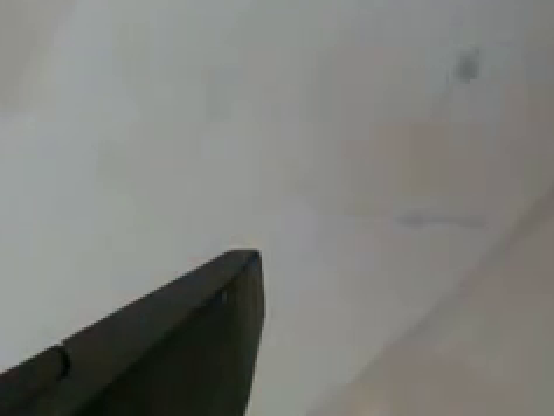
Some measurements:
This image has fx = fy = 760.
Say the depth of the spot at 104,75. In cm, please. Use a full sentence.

The distance between the lens and the spot at 104,75 is 14.4 centimeters.

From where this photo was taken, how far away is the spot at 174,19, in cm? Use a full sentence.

The spot at 174,19 is at a depth of 13.6 centimeters.

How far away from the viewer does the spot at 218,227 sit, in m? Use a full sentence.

Looking through the camera, the spot at 218,227 is about 0.146 meters away.

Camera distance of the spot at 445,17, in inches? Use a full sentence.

The z-distance from the camera to the spot at 445,17 is 4.6 inches.

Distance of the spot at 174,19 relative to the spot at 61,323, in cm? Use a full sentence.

distance from the spot at 61,323 to the spot at 174,19 is roughly 6.6 centimeters

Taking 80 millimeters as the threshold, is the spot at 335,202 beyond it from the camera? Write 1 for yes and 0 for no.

1

